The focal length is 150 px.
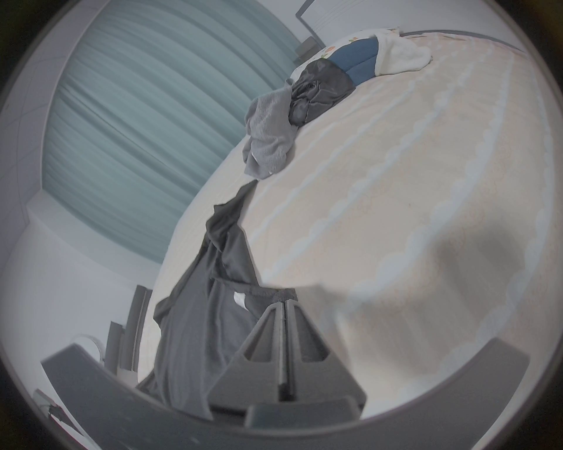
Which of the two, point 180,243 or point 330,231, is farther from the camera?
point 180,243

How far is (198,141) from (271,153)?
134.7 centimetres

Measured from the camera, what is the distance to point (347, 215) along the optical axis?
5.37 inches

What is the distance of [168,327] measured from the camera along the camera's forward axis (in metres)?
0.30

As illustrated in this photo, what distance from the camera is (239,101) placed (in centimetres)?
105.1

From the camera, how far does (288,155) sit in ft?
0.95

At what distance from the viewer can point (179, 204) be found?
1528mm

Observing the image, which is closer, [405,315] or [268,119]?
[405,315]

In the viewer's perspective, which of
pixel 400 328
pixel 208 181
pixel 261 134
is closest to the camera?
pixel 400 328

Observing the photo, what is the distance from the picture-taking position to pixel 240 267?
0.20 meters

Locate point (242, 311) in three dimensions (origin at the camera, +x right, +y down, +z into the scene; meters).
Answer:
(-0.047, 0.103, 0.164)

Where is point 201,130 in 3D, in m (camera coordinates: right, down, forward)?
(-0.720, -0.853, 1.130)

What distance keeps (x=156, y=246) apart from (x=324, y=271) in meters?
2.53

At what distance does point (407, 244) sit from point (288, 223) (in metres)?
0.13

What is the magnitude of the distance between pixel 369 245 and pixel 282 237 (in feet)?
0.33

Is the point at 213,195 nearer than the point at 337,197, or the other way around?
the point at 337,197

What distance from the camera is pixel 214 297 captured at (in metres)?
0.21

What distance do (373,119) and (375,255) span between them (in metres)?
0.20

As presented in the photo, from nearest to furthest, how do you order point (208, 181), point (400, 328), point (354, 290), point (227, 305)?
point (400, 328), point (354, 290), point (227, 305), point (208, 181)

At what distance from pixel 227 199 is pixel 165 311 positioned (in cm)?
38.1

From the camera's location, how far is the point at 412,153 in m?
0.11

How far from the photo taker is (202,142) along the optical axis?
47.34 inches

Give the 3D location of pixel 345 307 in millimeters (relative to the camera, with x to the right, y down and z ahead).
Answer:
(48, 61, 98)
